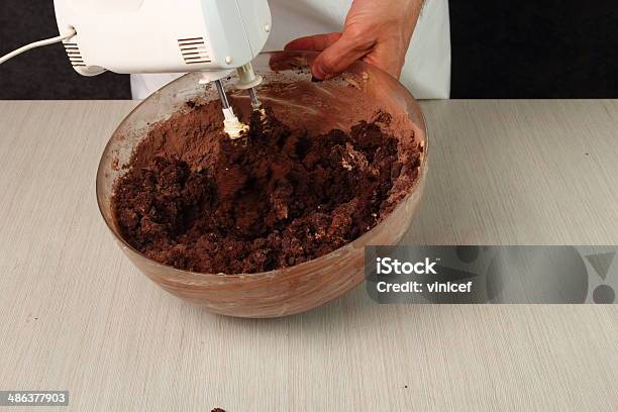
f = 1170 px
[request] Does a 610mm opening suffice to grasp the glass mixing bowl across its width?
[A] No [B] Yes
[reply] [B]
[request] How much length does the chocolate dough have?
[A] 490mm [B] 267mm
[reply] [B]
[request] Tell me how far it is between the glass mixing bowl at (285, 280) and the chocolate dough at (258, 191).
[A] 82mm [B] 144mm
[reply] [B]
